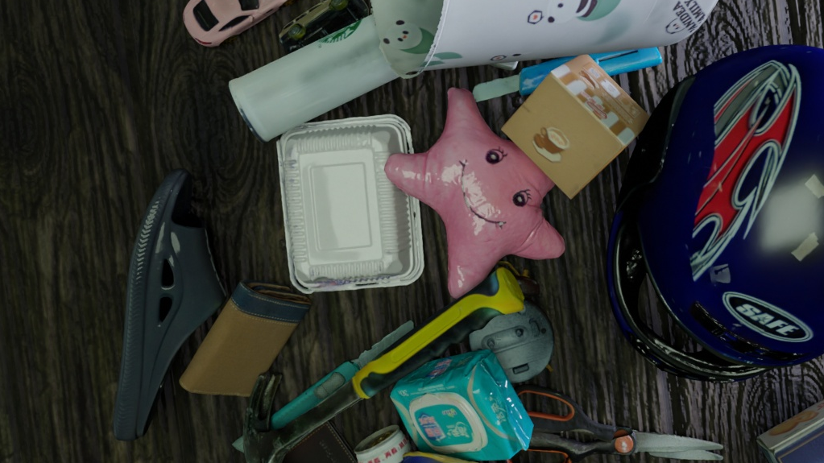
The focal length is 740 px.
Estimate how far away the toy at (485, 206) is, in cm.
71.2
